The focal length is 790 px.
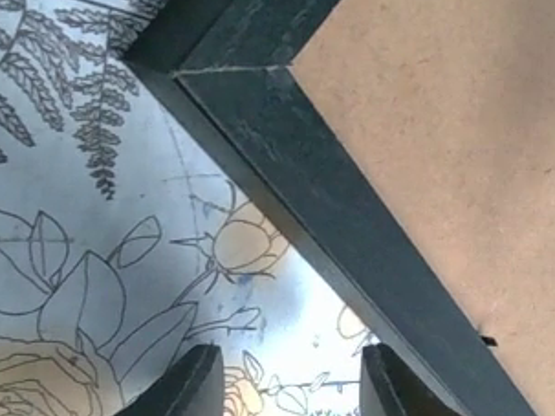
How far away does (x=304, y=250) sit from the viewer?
153 millimetres

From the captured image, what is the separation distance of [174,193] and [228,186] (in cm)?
1.1

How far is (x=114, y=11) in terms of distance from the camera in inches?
4.68

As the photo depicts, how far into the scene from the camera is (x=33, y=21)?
0.112m

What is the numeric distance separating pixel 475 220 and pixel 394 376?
6.7cm

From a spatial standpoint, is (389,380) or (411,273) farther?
(411,273)

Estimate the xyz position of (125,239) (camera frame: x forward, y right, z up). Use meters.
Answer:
(0.131, -0.025, -0.005)

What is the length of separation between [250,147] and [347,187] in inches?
0.99

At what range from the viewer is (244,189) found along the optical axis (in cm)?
13.8

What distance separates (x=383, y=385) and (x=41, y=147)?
0.208 feet

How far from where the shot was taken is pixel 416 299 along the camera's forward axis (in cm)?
16.8

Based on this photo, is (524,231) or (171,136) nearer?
(171,136)

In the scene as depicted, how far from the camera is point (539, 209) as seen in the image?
0.194 metres

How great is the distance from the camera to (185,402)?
0.113m

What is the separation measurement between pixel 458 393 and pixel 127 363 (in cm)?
9.2

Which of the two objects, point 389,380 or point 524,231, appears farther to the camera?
point 524,231

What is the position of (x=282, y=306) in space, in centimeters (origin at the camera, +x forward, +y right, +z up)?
(15.9, 0.1, -2.0)

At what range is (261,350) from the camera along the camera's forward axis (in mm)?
159

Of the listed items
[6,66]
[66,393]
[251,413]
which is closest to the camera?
[6,66]

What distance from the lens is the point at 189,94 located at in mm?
115

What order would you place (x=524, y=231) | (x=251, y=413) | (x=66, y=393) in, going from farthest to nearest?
(x=524, y=231) > (x=251, y=413) > (x=66, y=393)

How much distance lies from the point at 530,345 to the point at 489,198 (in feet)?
0.185

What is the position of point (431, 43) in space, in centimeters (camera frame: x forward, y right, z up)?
(15.1, 2.9, 3.1)
